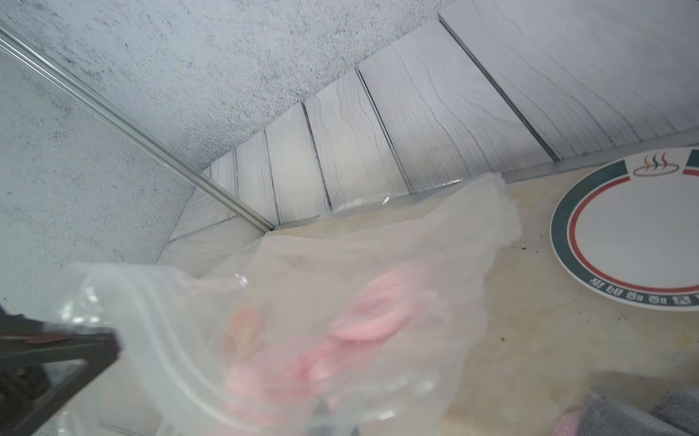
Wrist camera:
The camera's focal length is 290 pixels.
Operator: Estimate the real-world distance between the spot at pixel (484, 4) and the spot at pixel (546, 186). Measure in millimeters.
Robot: 226 mm.
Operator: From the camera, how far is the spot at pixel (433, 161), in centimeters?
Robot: 51.3 cm.
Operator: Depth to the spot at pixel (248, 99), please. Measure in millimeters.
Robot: 540 mm.
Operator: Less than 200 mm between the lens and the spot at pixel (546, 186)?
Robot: No.
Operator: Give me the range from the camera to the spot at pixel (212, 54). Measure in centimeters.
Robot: 48.2 cm.
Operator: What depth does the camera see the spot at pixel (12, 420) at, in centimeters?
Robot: 13.5 cm.
